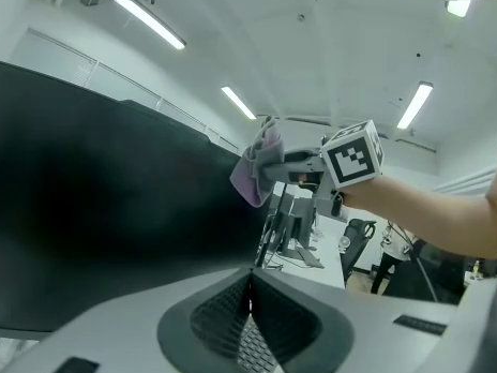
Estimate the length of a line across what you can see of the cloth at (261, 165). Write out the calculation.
Real span: about 13.2 cm
Endpoints: (242, 196), (280, 135)
Span in pixels = sqrt((280 - 242)^2 + (196 - 135)^2) = 72 px
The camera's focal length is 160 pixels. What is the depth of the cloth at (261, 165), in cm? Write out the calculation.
Distance from the camera = focal length * real span / span in pixels = 160 * 13.2 / 72 = 29.3 cm
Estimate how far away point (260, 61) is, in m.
2.636
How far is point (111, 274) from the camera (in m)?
0.158
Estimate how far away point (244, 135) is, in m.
4.852
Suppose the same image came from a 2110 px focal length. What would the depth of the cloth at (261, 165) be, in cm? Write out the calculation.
Distance from the camera = focal length * real span / span in pixels = 2110 * 13.2 / 72 = 386.8 cm
